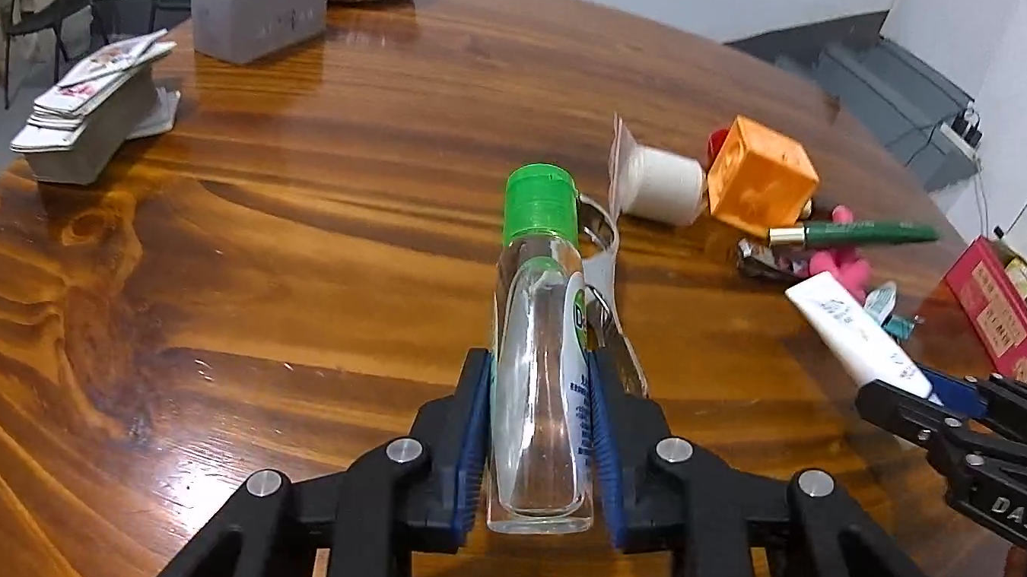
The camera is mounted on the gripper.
Should I advise someone starting from the bottle at pixel [539, 471] to search to the left in the image for the white tube at pixel [869, 355]?
no

Coming at the bottle at pixel [539, 471] from the side opposite the orange cube at pixel [763, 180]: is that the left or right in the camera image?
left

Scanning the photo from its left edge to its right, does the centre come before or after the orange cube at pixel [763, 180]?
before

